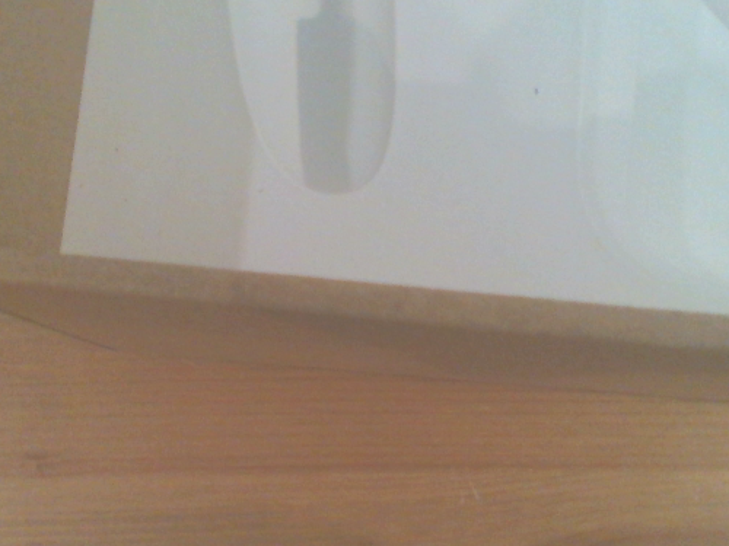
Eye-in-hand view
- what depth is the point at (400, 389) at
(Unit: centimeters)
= 24.9
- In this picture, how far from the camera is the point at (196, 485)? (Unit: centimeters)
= 24.3
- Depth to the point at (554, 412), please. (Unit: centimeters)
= 24.9
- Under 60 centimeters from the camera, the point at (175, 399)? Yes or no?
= Yes.
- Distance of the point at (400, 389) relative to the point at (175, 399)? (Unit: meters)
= 0.063
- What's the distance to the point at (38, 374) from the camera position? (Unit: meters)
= 0.248
